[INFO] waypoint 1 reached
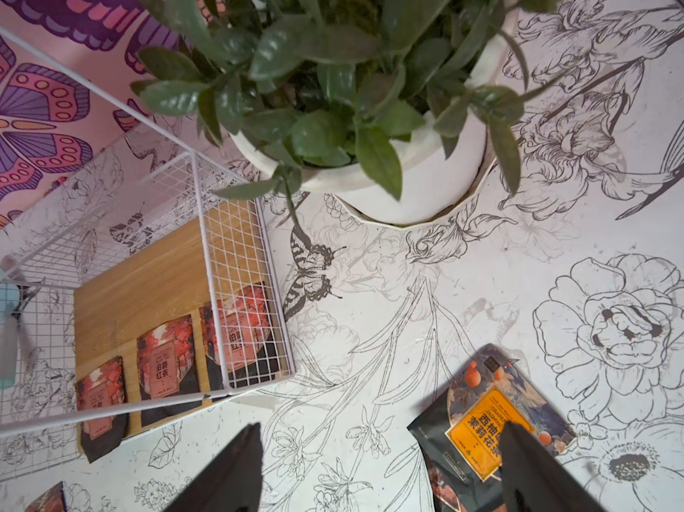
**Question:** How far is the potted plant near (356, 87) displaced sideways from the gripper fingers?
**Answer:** left: 9 mm

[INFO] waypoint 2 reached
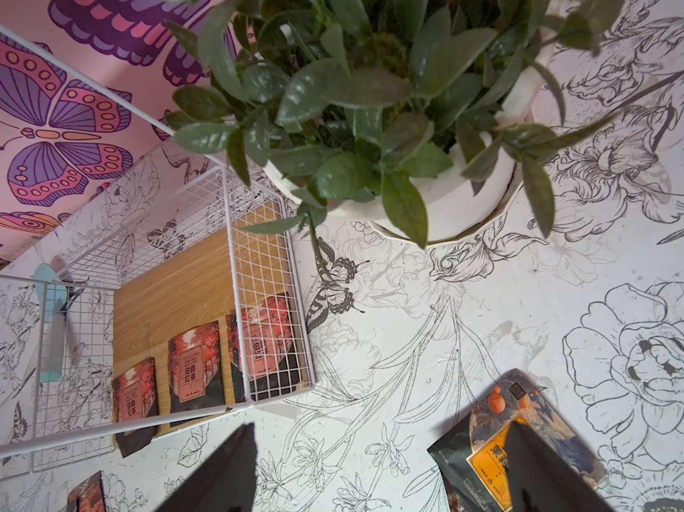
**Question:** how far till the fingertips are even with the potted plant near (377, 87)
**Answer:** 45 mm

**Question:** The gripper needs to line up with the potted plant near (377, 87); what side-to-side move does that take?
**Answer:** left: 2 mm

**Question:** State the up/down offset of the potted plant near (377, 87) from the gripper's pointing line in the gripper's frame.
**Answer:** up: 90 mm

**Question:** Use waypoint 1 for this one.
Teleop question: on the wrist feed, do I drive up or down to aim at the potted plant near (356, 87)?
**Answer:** up

